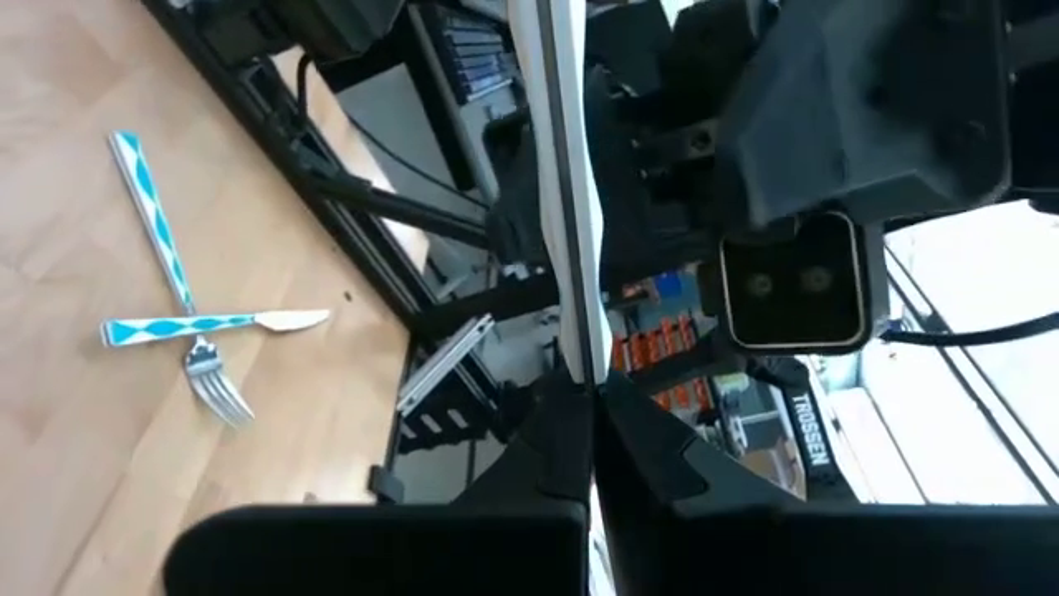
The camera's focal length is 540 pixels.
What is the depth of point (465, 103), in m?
0.887
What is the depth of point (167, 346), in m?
0.352
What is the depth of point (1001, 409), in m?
2.102
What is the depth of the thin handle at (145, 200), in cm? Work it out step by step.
Physical size ≈ 12.0 cm
Opposite edges: (122, 131), (180, 303)
Size in the image = sqrt((180 - 122)^2 + (303 - 131)^2) = 182 px
Distance from the camera = focal length * physical size / size in the image = 540 * 12.0 / 182 = 35.6 cm
